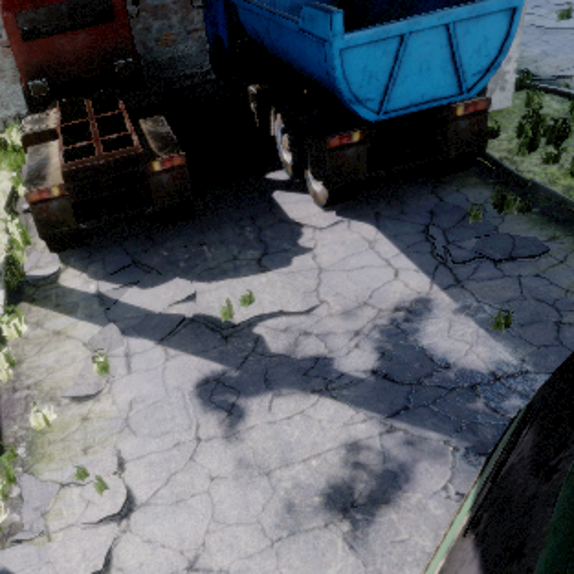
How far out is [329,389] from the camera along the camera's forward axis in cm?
710

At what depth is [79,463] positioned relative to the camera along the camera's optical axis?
6285mm

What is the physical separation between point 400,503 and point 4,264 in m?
8.02

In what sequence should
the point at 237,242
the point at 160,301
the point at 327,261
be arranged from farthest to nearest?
the point at 237,242
the point at 327,261
the point at 160,301

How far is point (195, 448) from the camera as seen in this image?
6407 millimetres

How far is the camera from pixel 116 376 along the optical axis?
751 centimetres

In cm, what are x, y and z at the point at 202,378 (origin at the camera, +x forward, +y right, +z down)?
(738, -110, 119)

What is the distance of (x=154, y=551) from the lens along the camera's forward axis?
17.5 feet

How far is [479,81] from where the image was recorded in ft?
32.1

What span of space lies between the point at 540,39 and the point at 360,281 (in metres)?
12.5

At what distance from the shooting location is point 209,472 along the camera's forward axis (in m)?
6.12

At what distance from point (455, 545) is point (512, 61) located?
12.9 m

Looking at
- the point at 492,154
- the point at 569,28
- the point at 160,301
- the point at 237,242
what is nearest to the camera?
the point at 160,301

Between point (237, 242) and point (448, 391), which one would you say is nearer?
point (448, 391)

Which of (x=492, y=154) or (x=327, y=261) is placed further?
(x=492, y=154)

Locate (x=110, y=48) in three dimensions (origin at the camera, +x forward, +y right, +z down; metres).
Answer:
(14.13, -4.29, -5.69)

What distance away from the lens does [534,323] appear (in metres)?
7.89

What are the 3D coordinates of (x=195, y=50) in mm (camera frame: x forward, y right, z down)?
(18587, -2942, -7213)

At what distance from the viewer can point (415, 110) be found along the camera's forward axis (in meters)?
9.66

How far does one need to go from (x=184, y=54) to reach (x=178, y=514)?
52.7 feet

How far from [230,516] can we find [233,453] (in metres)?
0.80

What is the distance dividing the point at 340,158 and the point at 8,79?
480 inches

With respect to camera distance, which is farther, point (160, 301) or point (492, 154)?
point (492, 154)
